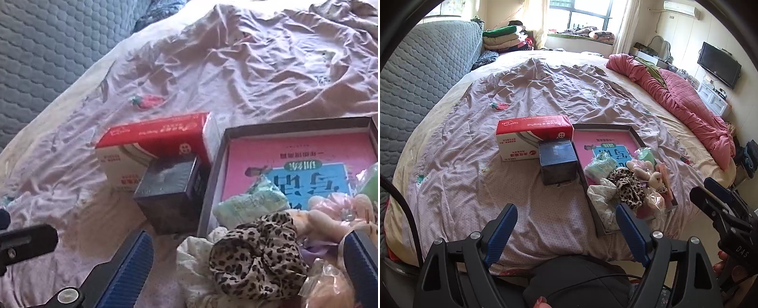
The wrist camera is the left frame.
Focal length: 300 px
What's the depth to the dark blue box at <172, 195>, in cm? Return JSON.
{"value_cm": 34.3}
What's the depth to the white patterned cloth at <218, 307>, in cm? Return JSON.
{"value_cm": 23.6}
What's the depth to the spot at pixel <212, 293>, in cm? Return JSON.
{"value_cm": 24.9}
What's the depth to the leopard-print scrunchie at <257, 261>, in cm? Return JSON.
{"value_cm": 23.6}
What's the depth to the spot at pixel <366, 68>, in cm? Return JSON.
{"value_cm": 53.0}
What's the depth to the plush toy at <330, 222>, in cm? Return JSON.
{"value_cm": 25.0}
